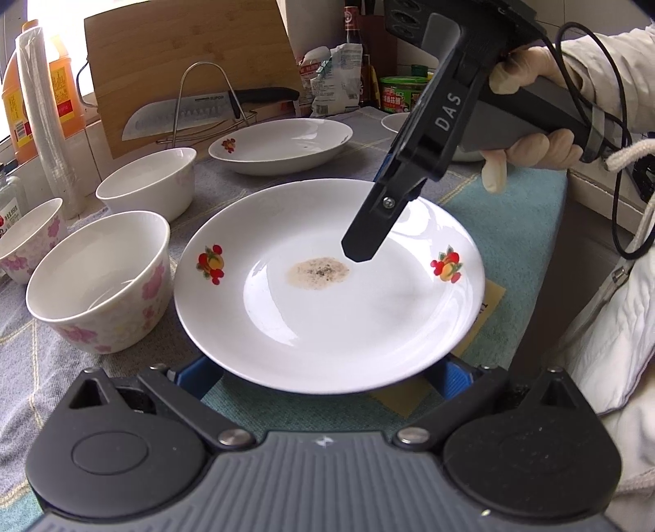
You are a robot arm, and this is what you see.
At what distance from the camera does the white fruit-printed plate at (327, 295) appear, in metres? 0.182
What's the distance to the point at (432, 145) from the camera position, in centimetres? 11.4
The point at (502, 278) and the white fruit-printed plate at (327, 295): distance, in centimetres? 12.7
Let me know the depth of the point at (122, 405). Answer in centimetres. 6.5
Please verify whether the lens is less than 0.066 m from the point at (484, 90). nope
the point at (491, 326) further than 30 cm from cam nope
